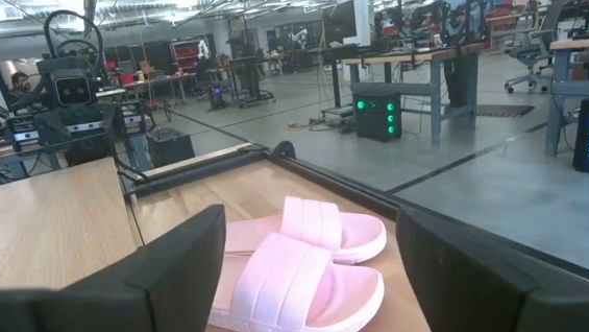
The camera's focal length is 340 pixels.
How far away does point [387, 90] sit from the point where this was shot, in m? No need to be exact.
roughly 3.6 m
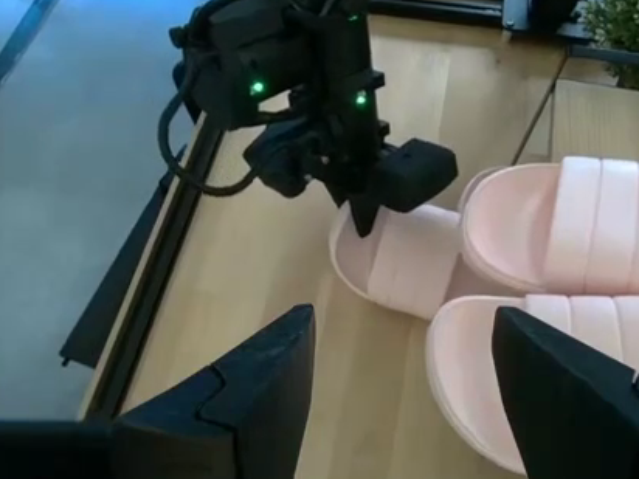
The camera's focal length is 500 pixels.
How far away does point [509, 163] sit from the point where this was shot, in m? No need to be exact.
roughly 0.5 m
